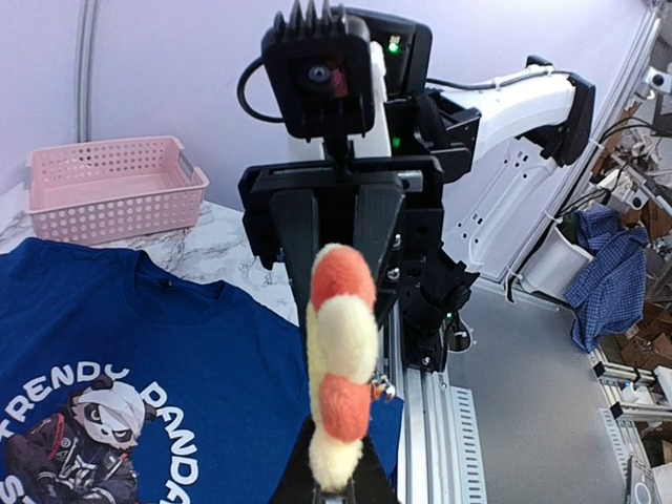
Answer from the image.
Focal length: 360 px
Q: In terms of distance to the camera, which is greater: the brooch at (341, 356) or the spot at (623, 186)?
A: spot at (623, 186)
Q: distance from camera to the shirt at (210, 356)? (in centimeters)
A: 39.2
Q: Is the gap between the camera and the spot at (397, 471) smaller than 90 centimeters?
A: yes
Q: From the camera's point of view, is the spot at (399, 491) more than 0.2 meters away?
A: yes
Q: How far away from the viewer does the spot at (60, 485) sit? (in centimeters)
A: 21.3
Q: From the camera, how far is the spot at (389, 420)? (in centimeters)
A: 40.1
